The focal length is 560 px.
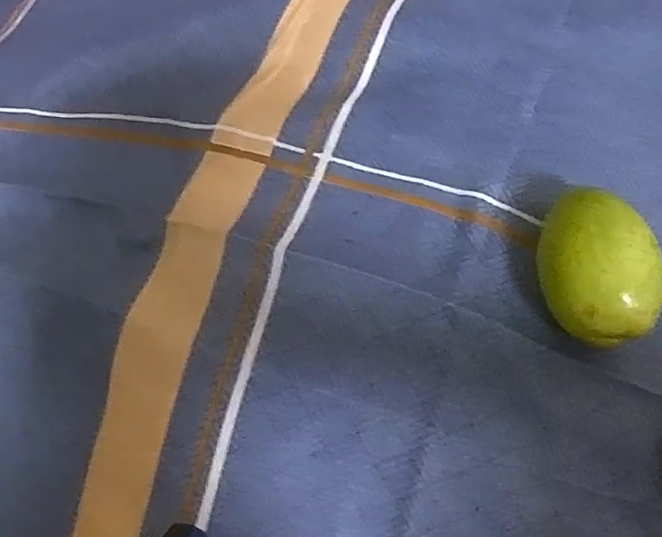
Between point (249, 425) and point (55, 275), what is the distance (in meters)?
0.099

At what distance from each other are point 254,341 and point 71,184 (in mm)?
110

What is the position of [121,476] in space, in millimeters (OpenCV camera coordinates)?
(-71, 63, 163)

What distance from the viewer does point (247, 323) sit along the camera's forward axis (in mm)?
176

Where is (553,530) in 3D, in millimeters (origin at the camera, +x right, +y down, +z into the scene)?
(63, 75, 138)

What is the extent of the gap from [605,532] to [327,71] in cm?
19.4

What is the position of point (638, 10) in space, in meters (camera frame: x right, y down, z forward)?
(0.136, -0.131, 0.216)

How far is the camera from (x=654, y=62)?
20.2 centimetres

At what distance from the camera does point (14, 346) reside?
18.7 cm

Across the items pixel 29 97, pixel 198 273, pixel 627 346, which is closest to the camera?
pixel 627 346

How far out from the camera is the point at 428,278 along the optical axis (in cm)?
17.4

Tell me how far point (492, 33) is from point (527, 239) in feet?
0.326

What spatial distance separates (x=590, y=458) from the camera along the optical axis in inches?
5.70

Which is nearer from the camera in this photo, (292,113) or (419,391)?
(419,391)

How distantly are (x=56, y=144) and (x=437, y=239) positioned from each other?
6.72 inches

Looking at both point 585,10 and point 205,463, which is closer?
point 205,463

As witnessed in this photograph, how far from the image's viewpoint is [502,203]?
0.182 meters

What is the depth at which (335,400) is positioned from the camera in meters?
0.163

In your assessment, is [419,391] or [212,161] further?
[212,161]

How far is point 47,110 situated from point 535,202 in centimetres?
21.9

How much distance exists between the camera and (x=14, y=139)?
0.232 meters

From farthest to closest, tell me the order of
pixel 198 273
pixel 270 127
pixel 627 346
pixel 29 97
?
1. pixel 29 97
2. pixel 270 127
3. pixel 198 273
4. pixel 627 346

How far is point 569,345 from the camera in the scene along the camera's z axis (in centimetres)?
16.0
